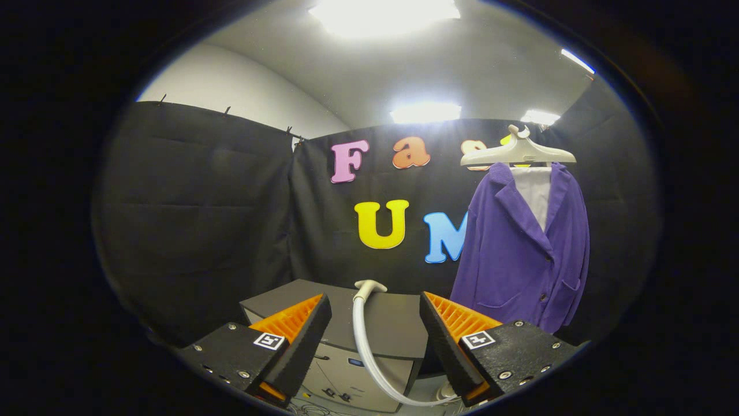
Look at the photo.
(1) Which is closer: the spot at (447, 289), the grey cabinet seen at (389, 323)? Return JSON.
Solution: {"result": "grey cabinet seen at (389, 323)"}
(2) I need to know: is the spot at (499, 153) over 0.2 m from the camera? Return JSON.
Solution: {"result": true}
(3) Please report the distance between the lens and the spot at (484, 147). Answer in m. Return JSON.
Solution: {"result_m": 0.918}
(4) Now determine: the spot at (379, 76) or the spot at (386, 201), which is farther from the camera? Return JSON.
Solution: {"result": "spot at (379, 76)"}
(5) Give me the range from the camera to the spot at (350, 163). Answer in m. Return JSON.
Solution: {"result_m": 1.138}
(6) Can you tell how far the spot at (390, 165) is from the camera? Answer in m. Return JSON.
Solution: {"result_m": 1.084}
